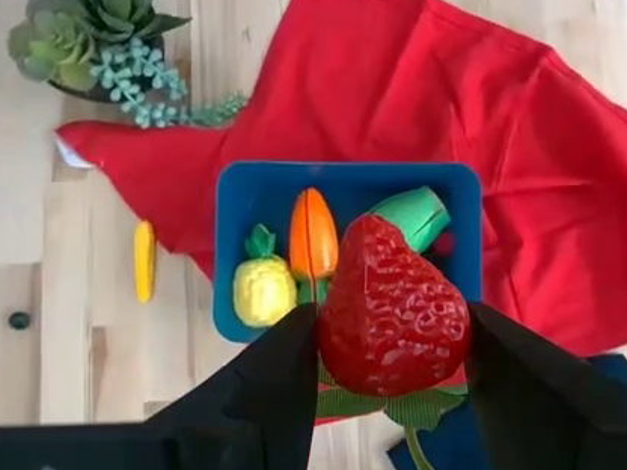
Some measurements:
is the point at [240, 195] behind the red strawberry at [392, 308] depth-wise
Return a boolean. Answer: True
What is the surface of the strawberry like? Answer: Shiny and dimpled
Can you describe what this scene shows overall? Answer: A black gripper holds a red strawberry over a blue container with a few toy-like fruits and vegetables in it. The container sits on a light wooden surface, partly over a red cloth. There is a green plant in the top left and a yellow object lying on the wood to the left.
